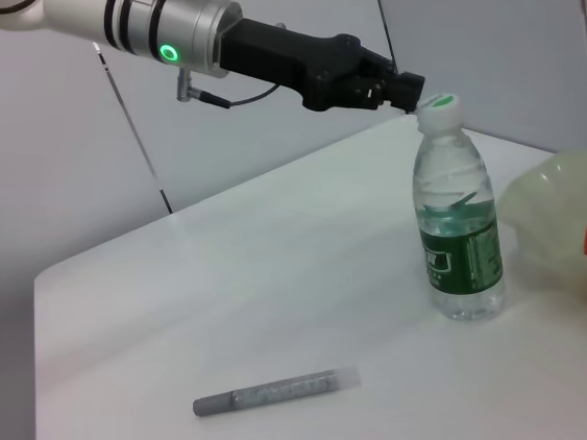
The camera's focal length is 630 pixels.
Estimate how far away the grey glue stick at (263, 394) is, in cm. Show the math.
Actual span ≈ 12.9 cm
Opposite edges: (193, 409), (357, 375)
Span in the image = √((357 − 193)² + (409 − 375)²) = 167 px
Distance = focal length × actual span ÷ span in the image = 630 × 12.9 ÷ 167 = 48.7 cm
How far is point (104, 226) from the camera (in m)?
0.884
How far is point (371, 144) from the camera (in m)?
0.937
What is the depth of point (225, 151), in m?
0.926
